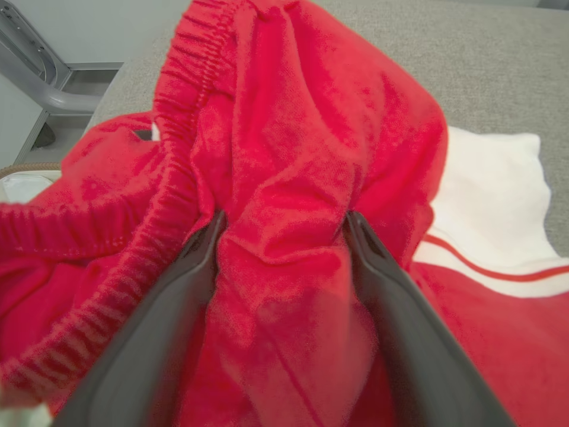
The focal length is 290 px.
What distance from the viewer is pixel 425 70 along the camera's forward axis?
182 mm

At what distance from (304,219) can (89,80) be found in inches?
30.49

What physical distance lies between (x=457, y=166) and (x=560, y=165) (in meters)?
0.067

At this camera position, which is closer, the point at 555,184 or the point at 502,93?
the point at 555,184

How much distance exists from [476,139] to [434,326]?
10.1cm

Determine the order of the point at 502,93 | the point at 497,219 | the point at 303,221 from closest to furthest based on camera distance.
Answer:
the point at 303,221 → the point at 497,219 → the point at 502,93

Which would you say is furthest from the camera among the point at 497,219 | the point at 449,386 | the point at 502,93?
the point at 502,93

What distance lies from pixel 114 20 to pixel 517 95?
0.659 meters

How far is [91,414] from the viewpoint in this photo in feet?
0.163

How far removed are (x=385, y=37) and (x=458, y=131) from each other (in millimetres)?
112

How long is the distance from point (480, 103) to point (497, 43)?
62 millimetres

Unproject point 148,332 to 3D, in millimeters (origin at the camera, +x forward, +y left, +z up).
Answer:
(63, 30, -26)

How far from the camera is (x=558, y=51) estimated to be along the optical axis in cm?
17.9

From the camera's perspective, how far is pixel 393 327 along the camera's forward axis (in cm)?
7.1

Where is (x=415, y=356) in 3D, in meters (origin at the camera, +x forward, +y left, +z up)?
(0.065, -0.029, -0.032)

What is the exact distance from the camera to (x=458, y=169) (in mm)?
126

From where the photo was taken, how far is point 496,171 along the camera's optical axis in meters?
0.124

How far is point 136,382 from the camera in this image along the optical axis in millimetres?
58

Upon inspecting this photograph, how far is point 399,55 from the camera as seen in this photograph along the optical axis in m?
0.192

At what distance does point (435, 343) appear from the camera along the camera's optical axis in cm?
6.5

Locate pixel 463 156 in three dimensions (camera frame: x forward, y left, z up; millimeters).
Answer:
(128, -79, 25)

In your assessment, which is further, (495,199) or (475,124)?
(475,124)

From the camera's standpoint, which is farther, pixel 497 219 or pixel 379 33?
pixel 379 33
